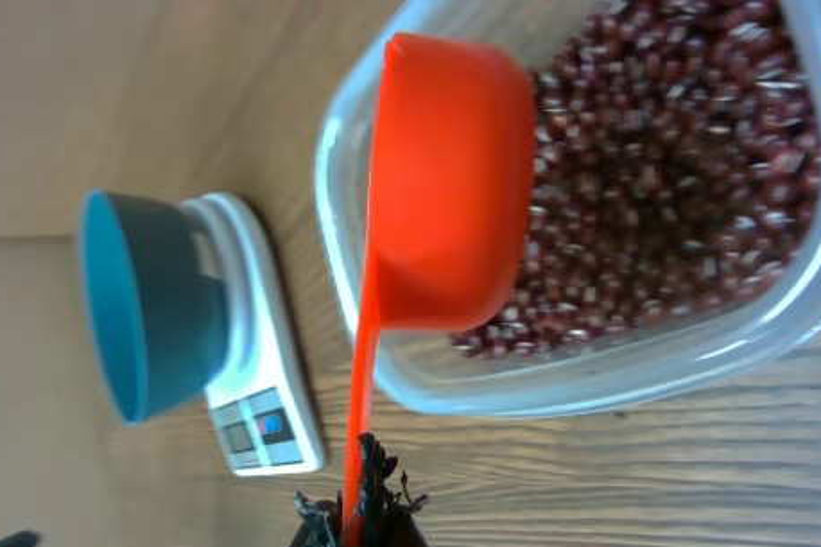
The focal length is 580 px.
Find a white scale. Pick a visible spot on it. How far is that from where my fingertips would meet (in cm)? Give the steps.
Where the fingertips would meet: at (374, 534), depth ≈ 9.5 cm
White scale: at (262, 415), depth ≈ 42.5 cm
Ahead = object depth − fingertip depth = 42.5 − 9.5 = 33.0 cm
Right of the fingertips ≈ -8.2 cm
Down from the fingertips ≈ 3.4 cm
Total distance = √(ahead² + right² + down²) = √(33.0² + (-8.2)² + 3.4²) = 34.2 cm
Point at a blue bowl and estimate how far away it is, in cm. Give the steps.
Position in the image: (155, 302)
Edge pixels: (140, 198), (171, 406)
Apparent size = √((171 − 140)² + (406 − 198)²) = 210 px
Real size ≈ 13.7 cm
Depth = focal length × real size / apparent size = 580 × 13.7 / 210 = 37.8 cm
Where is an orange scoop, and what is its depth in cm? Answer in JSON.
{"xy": [454, 137], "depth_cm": 10.3}
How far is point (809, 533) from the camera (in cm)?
16.6
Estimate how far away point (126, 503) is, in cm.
102.0
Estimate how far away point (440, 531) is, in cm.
30.4
